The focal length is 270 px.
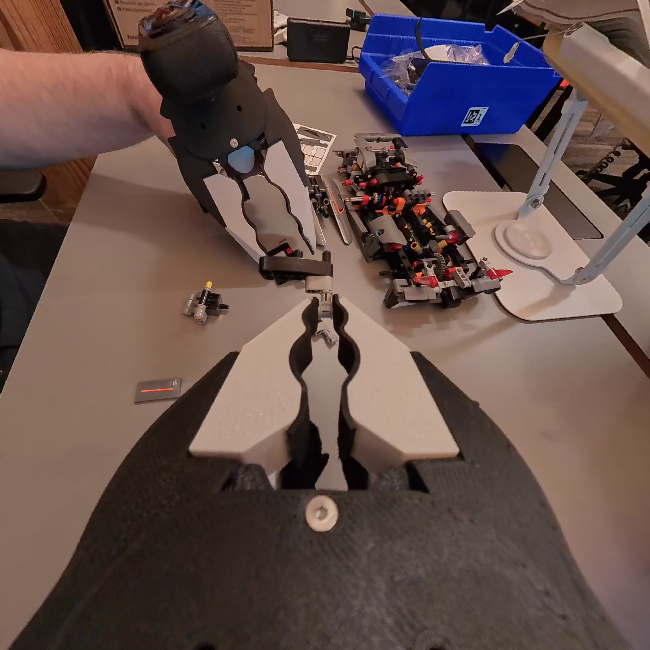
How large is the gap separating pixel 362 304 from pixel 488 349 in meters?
0.136

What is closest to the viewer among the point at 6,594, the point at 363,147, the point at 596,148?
the point at 6,594

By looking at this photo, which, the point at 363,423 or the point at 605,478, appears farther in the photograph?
the point at 605,478

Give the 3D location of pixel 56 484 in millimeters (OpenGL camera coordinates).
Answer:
(-179, -106, -181)

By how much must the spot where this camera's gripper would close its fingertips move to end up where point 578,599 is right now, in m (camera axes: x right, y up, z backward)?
(0.040, -0.058, 0.109)

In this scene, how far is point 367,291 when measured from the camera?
0.298 metres

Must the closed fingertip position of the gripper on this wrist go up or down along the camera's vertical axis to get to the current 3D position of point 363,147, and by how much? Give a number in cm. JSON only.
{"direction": "up", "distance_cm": 20.9}

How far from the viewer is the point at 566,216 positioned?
41.8 centimetres

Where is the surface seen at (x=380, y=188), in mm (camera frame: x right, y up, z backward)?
(70, 171, -341)

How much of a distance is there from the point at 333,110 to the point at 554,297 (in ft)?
1.556

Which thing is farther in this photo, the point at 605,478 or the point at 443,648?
the point at 605,478

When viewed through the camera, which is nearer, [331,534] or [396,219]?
[331,534]

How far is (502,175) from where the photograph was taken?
456mm

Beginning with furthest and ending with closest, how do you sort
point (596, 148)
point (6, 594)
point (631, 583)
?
point (596, 148) > point (631, 583) > point (6, 594)

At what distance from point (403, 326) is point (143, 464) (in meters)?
0.252

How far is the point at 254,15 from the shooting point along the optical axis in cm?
53.0

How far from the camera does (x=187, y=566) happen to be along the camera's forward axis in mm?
43

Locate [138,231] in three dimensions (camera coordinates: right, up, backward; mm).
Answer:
(-205, 103, -300)

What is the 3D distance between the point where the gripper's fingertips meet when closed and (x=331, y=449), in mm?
127

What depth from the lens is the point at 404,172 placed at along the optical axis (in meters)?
0.350

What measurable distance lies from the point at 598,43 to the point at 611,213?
312 mm

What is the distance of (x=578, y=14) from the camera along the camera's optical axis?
0.870 feet

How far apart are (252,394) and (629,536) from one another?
316 mm

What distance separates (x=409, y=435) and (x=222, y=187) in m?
0.245

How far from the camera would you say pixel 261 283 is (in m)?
0.286

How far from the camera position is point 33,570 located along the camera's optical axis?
6.29 inches

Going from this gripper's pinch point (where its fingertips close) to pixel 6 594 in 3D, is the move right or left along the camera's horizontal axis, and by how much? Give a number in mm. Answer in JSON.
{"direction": "left", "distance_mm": 180}
